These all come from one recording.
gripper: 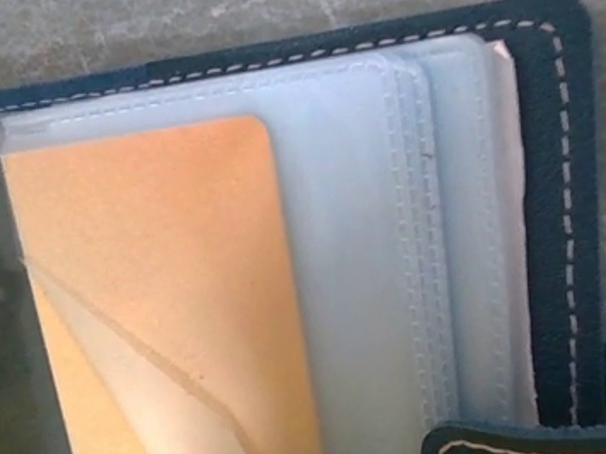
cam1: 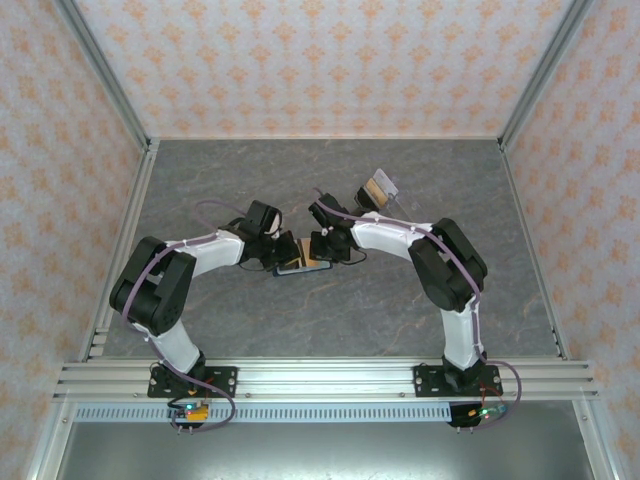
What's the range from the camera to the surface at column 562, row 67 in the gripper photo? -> Roughly 7.4 cm from the viewpoint.
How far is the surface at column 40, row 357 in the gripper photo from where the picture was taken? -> 9.5 cm from the camera.
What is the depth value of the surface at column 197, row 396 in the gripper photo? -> Estimated at 9.2 cm.
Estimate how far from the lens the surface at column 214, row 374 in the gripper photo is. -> 9.1 cm or so.
